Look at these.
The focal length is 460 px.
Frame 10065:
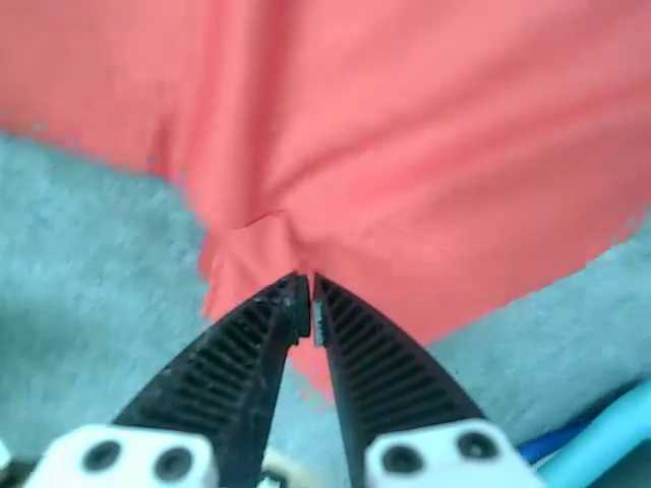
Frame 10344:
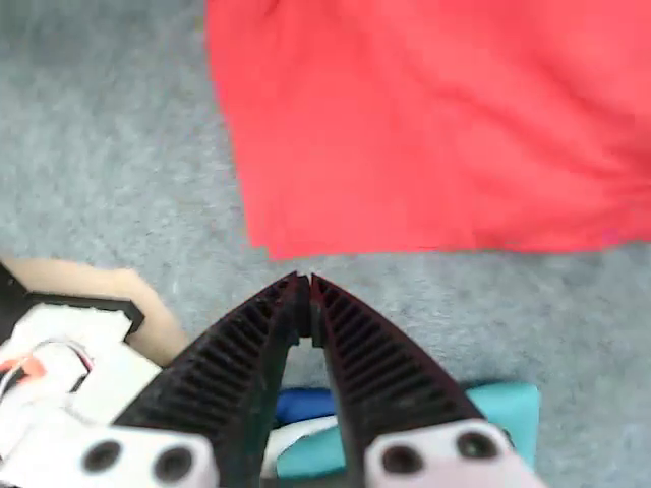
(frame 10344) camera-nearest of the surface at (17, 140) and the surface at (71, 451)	surface at (71, 451)
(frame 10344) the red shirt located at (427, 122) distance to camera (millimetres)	186
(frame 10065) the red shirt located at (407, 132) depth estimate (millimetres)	179
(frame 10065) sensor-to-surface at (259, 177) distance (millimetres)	192
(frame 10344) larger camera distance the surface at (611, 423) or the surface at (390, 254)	surface at (611, 423)
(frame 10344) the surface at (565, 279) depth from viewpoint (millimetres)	218
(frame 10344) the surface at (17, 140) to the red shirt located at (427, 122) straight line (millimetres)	179
